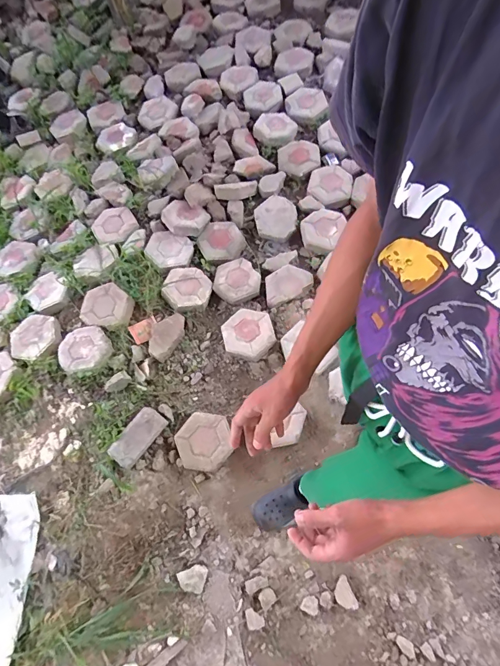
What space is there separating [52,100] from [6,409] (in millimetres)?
1685

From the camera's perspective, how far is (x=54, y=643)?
1.124 meters

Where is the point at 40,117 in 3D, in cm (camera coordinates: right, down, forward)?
(-111.6, -114.6, 200.3)

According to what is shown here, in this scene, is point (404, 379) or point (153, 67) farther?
point (153, 67)

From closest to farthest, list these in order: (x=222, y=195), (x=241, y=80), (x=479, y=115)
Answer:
(x=479, y=115) → (x=222, y=195) → (x=241, y=80)

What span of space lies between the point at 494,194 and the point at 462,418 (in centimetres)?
20.9

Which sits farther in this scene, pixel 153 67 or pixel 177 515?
pixel 153 67

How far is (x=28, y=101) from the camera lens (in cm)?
202.8

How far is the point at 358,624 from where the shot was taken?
1.177m

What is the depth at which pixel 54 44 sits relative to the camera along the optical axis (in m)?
2.149

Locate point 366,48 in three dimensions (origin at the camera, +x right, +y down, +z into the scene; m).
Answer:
(0.077, -0.188, 0.249)

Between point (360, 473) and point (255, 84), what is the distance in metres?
1.991

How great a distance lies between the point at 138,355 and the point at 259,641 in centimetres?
104.1

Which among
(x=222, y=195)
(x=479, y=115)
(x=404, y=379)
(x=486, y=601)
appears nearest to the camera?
(x=479, y=115)

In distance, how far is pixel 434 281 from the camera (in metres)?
0.294

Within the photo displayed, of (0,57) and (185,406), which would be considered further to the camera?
(0,57)

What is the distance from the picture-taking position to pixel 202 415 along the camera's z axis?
1377 millimetres

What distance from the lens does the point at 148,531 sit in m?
1.277

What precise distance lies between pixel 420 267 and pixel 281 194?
159.0 centimetres

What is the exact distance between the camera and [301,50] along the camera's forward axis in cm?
204.7

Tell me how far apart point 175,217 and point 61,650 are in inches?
62.21

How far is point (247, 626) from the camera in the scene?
1189mm

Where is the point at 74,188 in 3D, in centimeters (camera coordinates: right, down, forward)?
(-82.8, -68.4, 178.0)
